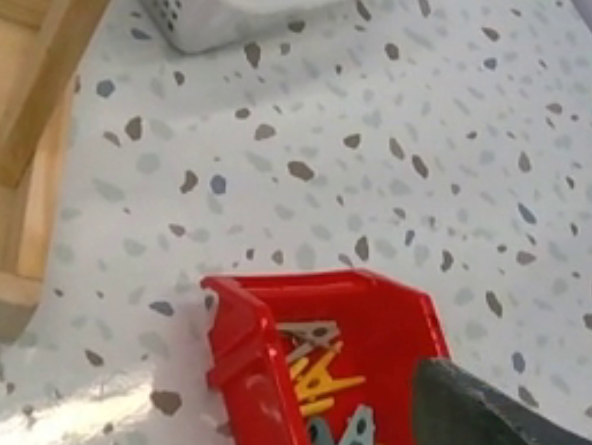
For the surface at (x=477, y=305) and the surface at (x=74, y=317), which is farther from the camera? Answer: surface at (x=477, y=305)
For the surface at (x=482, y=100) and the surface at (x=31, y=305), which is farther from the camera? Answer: surface at (x=482, y=100)
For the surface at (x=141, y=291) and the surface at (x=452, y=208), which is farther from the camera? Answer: surface at (x=452, y=208)
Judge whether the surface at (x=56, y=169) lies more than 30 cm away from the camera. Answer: yes
